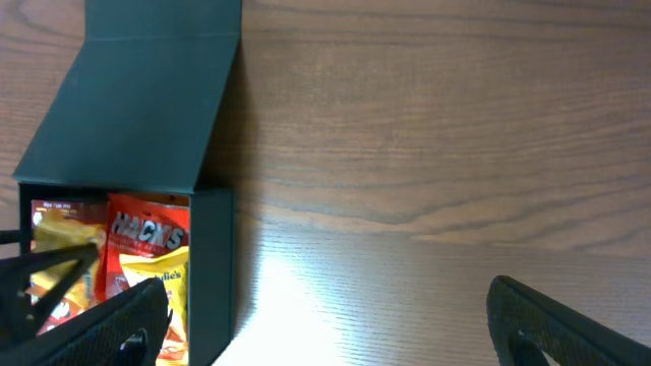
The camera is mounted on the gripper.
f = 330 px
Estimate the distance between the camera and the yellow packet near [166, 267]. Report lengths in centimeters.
29.5

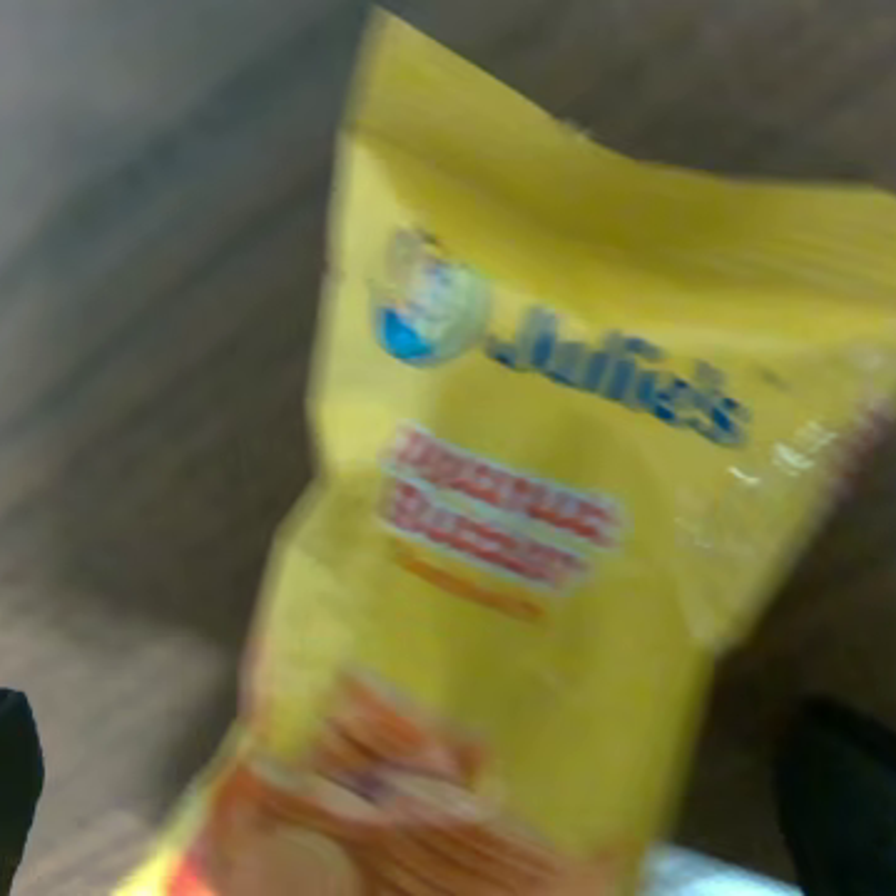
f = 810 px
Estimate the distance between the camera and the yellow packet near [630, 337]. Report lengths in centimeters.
7.6

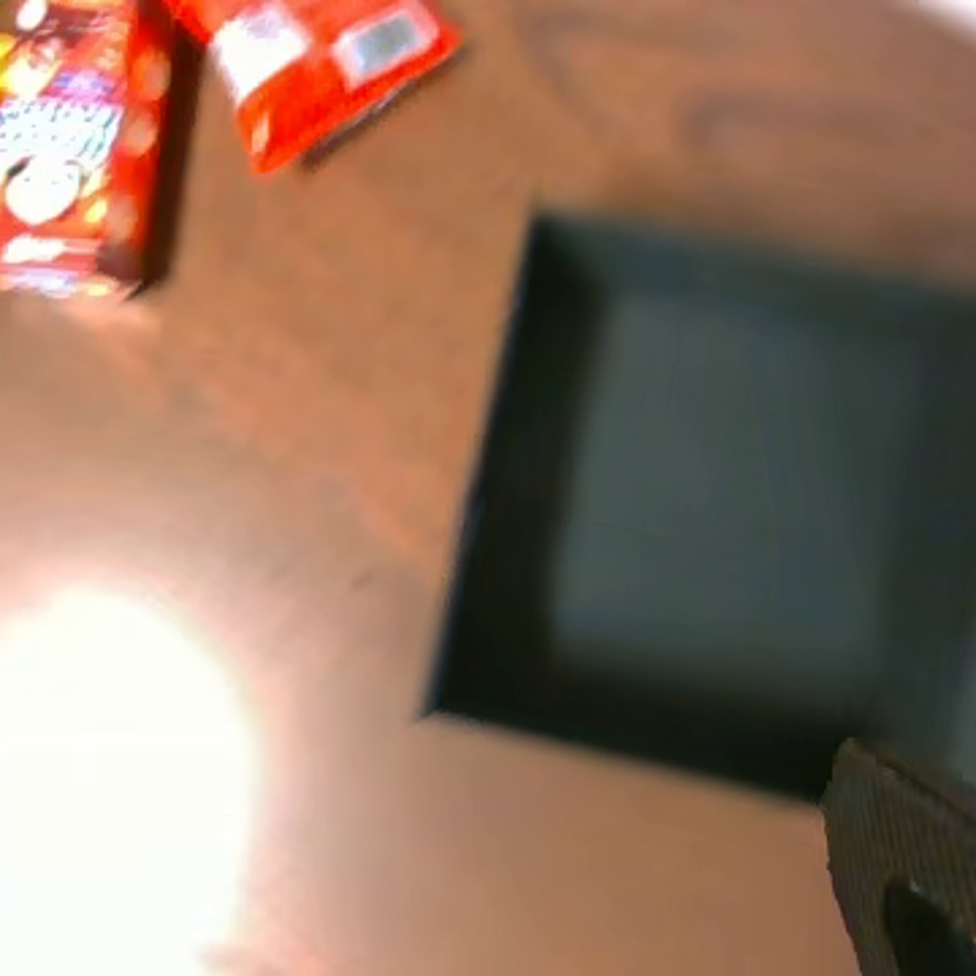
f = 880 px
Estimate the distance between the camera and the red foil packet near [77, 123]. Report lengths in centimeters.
39.7

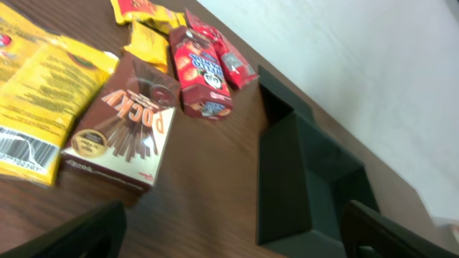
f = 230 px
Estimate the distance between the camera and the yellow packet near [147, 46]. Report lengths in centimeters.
29.9

